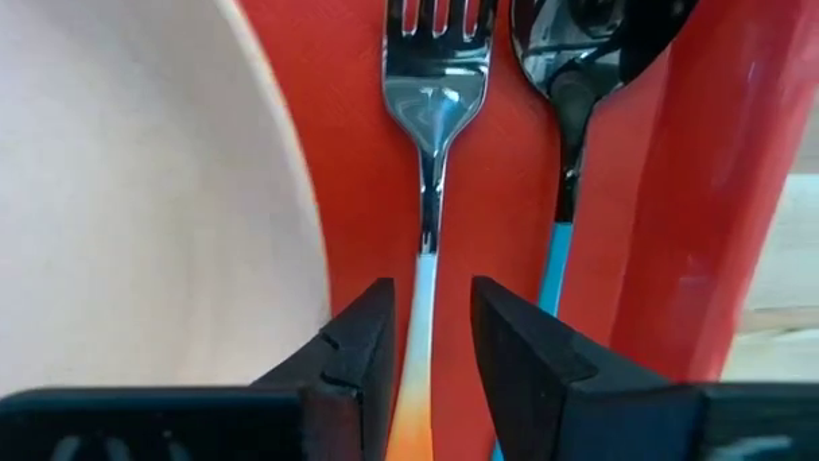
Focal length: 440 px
<question>From where this photo was taken, how far away is the spoon at (590,57) in centimetres?</question>
<answer>10.7</answer>
<question>Give me the side offset to the spoon at (590,57), measured from the fingertips. In centimetres, please. Positive means right.</question>
<answer>3.7</answer>
<question>Compute the left/right, up/down and forward/back components of the move to the fork at (427,126), in the hand frame. In centimetres, please. Use signs: + is right and up and forward.</question>
<answer>(-0.2, 3.9, 1.6)</answer>
